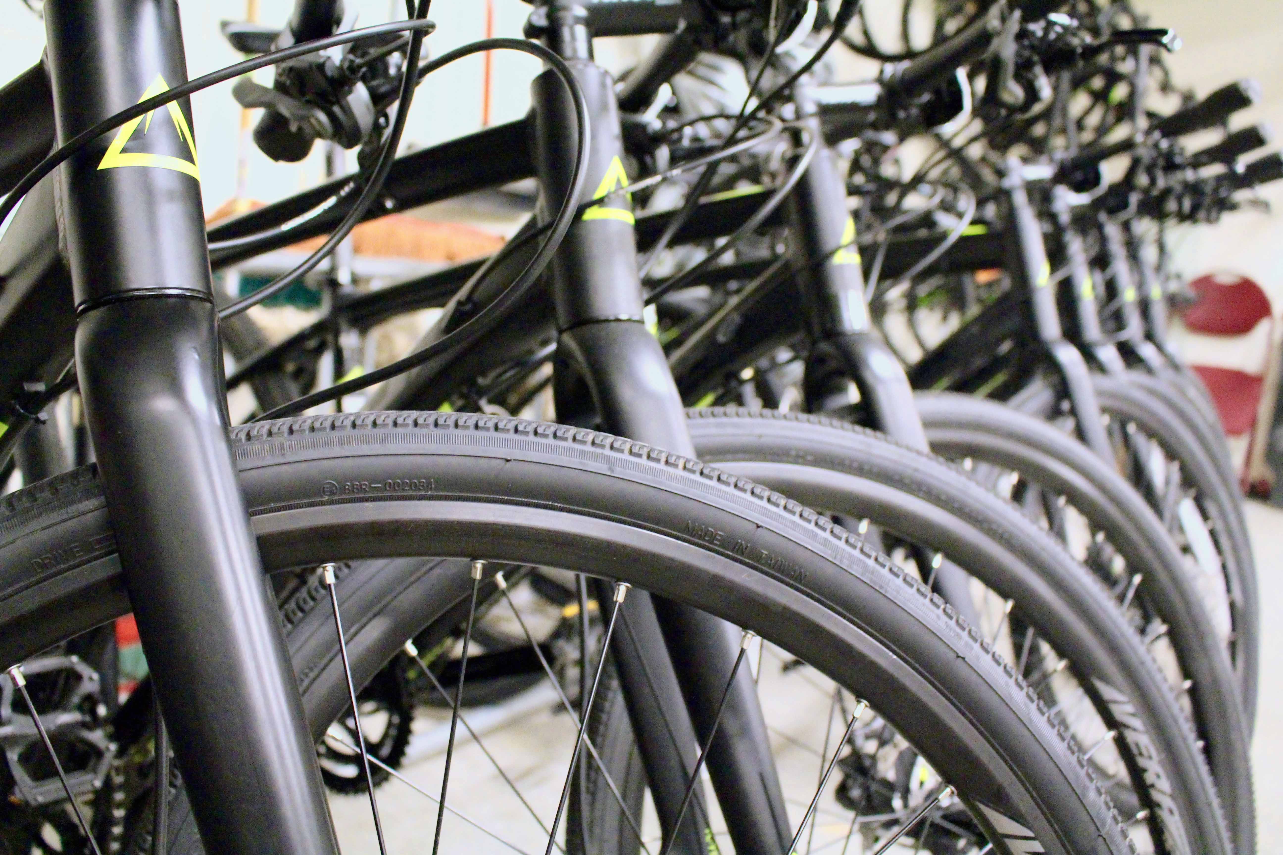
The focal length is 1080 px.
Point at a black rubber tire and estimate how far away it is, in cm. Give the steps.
Position in the image: (1209, 505)
Opposite edges: (1111, 377), (1255, 718)
Span in the image = sqrt((1255 - 1111)^2 + (718 - 377)^2) = 370 px
True span: about 42.4 cm
Depth = focal length * true span / span in the image = 1080 * 42.4 / 370 = 123.8 cm
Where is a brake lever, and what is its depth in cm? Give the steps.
Position in the image: (284, 108)
Opposite edges: (235, 85), (333, 131)
Span in the image = sqrt((333 - 235)^2 + (131 - 85)^2) = 108 px
True span: about 6.8 cm
Depth = focal length * true span / span in the image = 1080 * 6.8 / 108 = 68.0 cm
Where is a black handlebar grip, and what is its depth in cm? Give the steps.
Position in the image: (1210, 109)
Opposite edges: (1159, 132), (1260, 86)
Span in the image = sqrt((1260 - 1159)^2 + (132 - 86)^2) = 111 px
True span: about 12.6 cm
Depth = focal length * true span / span in the image = 1080 * 12.6 / 111 = 122.6 cm
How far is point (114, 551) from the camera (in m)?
0.475
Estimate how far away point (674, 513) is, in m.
0.520
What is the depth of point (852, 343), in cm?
84.4
